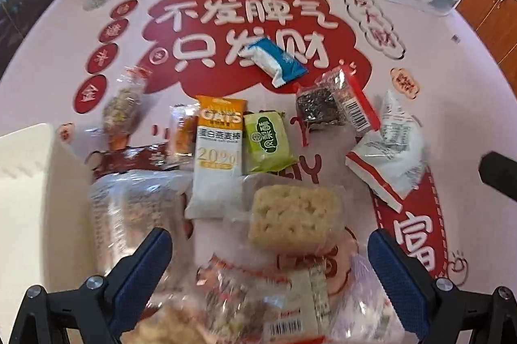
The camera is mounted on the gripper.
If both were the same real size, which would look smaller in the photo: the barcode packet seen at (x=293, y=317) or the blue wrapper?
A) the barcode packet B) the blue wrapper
B) the blue wrapper
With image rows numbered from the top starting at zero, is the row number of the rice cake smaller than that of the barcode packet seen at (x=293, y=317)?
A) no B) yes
B) yes
